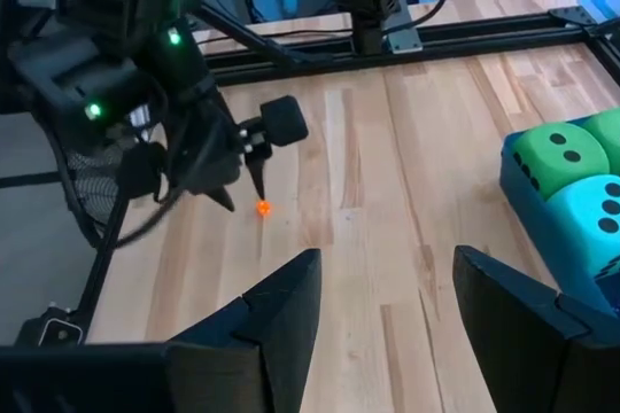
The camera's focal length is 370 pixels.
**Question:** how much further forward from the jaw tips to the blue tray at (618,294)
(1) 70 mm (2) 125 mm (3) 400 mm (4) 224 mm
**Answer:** 4

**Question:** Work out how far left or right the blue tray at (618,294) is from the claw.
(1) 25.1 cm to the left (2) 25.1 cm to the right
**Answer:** 2

